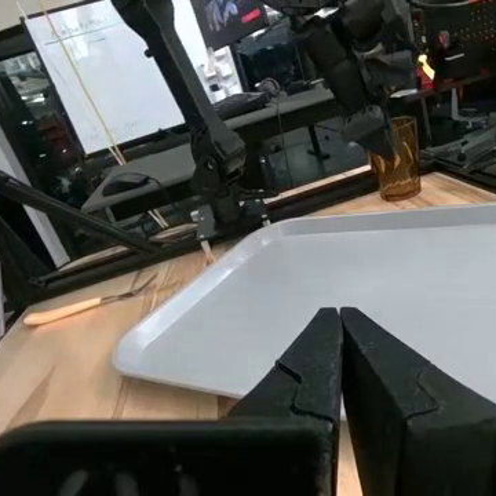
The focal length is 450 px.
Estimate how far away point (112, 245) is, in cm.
84.0
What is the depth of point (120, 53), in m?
2.77
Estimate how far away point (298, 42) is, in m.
0.58
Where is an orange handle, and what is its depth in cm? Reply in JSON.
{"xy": [42, 317], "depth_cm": 63.5}
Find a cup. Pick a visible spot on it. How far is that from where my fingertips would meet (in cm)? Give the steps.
Where the fingertips would meet: at (344, 322), depth ≈ 10.9 cm
Cup: at (397, 174), depth ≈ 69.5 cm
Ahead = object depth − fingertip depth = 69.5 − 10.9 = 58.6 cm
Right of the fingertips ≈ 13.9 cm
Down from the fingertips ≈ -13.2 cm
Straight-line distance = √(ahead² + right² + down²) = √(58.6² + 13.9² + (-13.2)²) = 61.7 cm
